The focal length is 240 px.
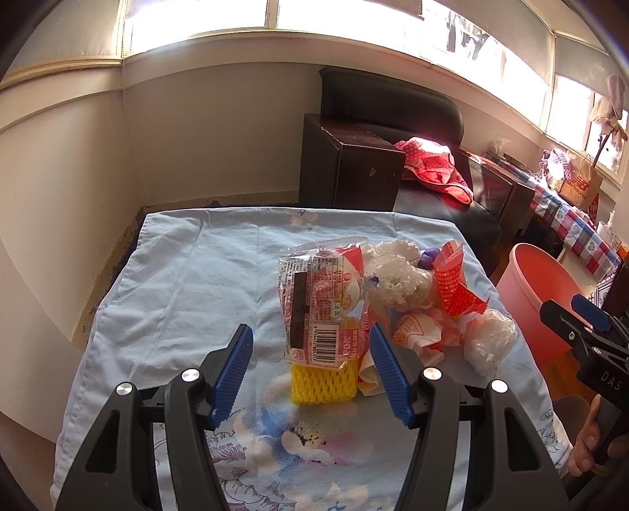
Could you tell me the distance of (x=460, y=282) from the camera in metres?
0.203

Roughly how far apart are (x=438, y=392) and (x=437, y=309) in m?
0.166

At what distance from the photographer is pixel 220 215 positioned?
339mm

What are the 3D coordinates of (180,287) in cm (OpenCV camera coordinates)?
(-15.1, 2.3, 24.8)

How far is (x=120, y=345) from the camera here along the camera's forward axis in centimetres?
17.8

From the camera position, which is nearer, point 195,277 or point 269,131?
point 195,277

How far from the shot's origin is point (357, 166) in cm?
55.8

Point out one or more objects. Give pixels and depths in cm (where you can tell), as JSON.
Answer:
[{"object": "pale blue floral cloth", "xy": [189, 283], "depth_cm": 25.4}, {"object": "white foam netting", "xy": [397, 275], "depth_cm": 17.7}, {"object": "yellow foam net", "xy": [324, 383]}, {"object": "clear printed snack wrapper", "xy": [315, 303]}]

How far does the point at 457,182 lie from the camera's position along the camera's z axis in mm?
925

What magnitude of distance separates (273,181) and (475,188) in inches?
40.96

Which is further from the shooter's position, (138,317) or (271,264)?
(271,264)

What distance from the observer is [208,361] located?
0.083 meters

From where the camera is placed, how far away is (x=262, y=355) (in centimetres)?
20.1

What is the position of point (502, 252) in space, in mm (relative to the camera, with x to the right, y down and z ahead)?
(893, -65, 881)

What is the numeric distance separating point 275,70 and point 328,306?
1.161 m

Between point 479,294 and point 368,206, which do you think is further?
point 368,206

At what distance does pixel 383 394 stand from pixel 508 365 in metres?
0.162

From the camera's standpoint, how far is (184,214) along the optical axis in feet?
1.080
